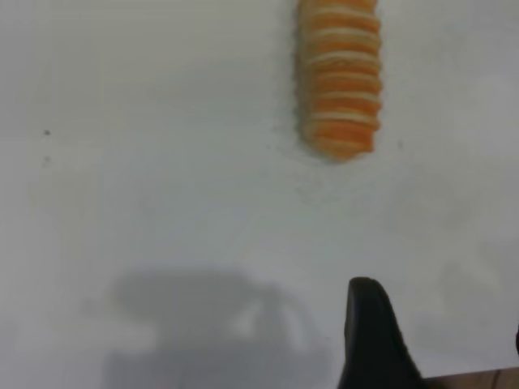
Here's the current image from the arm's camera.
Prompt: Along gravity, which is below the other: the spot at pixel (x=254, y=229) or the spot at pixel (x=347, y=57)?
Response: It's the spot at pixel (x=254, y=229).

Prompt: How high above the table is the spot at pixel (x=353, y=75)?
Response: Its height is 40 mm.

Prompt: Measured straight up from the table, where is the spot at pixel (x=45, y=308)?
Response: It's 0 mm up.

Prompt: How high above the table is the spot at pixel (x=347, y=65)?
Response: Its height is 40 mm.

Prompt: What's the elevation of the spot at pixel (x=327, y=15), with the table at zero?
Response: It's 38 mm up.

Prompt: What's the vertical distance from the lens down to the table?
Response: The camera is at 371 mm.

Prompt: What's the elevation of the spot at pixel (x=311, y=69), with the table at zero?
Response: Its height is 29 mm.

